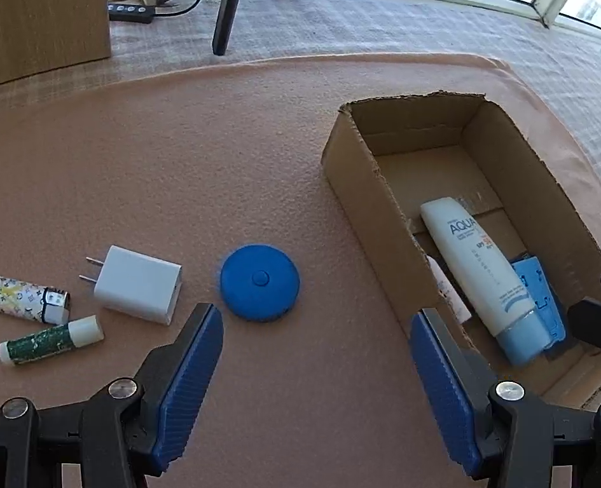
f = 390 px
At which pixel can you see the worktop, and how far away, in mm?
[251, 169], 295 millimeters
